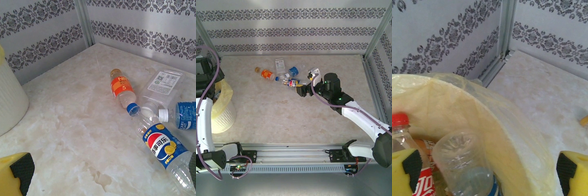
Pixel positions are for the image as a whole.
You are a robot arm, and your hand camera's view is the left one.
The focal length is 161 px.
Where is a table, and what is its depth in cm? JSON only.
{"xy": [70, 134], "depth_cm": 42.6}
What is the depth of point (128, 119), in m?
0.433
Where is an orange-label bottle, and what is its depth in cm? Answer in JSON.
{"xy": [121, 87], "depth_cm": 43.3}
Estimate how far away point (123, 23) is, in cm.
63.2
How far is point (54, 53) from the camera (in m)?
0.750
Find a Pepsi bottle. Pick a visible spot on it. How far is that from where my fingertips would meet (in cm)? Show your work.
Where the fingertips would meet: pixel (112, 160), depth ≈ 9.3 cm
Pepsi bottle: pixel (162, 145), depth ≈ 30.3 cm
Forward = object depth - fingertip depth = 30.3 - 9.3 = 21.0 cm
Right of the fingertips ≈ 9.6 cm
Down from the fingertips ≈ 5.1 cm
Distance = sqrt(forward^2 + right^2 + down^2) = sqrt(21.0^2 + 9.6^2 + 5.1^2) = 23.6 cm
